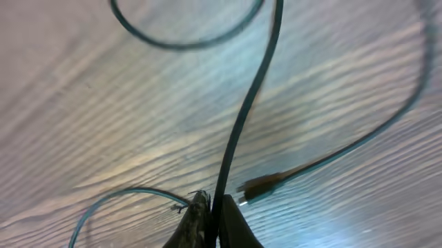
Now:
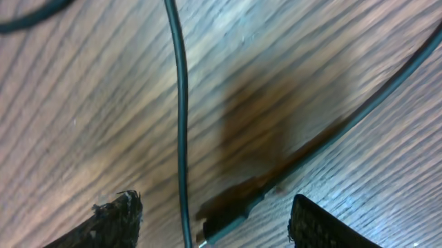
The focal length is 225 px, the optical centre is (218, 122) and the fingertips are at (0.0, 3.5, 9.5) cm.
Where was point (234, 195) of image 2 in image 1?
[265, 179]
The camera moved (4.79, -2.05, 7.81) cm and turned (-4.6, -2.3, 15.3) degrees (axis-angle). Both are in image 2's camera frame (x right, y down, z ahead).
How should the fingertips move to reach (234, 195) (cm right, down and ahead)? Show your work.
Same point in image 1: (265, 179)
Lens distortion: small
With the camera's turn undone = (265, 179) rotated by (4.6, 2.3, -15.3) degrees = (285, 145)
Disparity in x = 285 - 234 = 51 px
Pixels from centre = 285 - 218 = 67 px
Depth = (focal length · move right - pixels from centre · move ahead) / disparity = (225 · 4.79 - 67 · 7.81) / 51 = (1077.75 - 523.27) / 51 = 554.48 / 51 = 10.9 cm
Right of the camera = (x - centre x) · depth / focal length = (234 - 218) · 10.9 / 225 = 0.8 cm
Down from the camera = (y - centre y) · depth / focal length = (195 - 122) · 10.9 / 225 = 3.5 cm
From the fingertips = (right, down, depth) - fingertips = (0.8, 3.5, 10.9) - (0.0, 3.5, 9.5) = (0.8, 0.0, 1.4) cm
Would closing now pinch that exact spot? maybe
